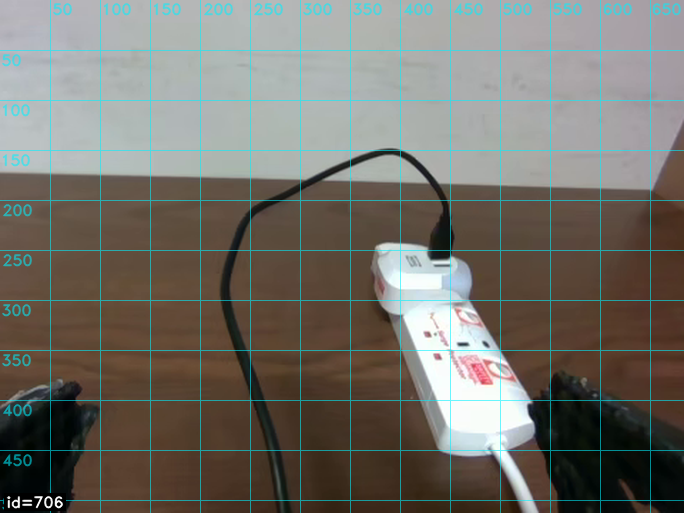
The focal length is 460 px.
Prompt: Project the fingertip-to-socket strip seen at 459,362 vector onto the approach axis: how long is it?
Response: The socket strip seen at 459,362: 17.3 cm.

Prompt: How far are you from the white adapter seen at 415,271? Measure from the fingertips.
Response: About 28.3 cm straight-line.

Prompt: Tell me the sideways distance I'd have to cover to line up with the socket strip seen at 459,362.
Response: From here, 10.4 cm to the right.

